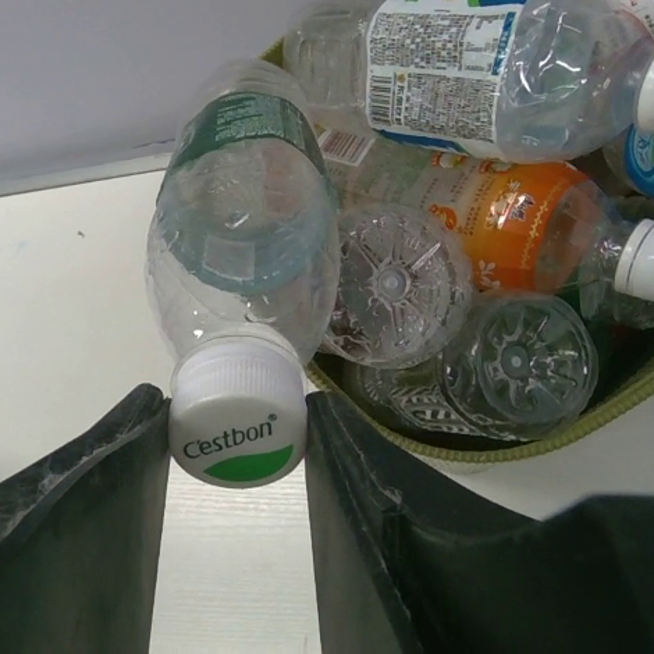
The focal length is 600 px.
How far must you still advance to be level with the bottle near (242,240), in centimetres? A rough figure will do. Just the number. 4
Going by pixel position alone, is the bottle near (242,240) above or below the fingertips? above
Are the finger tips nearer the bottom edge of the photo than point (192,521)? no
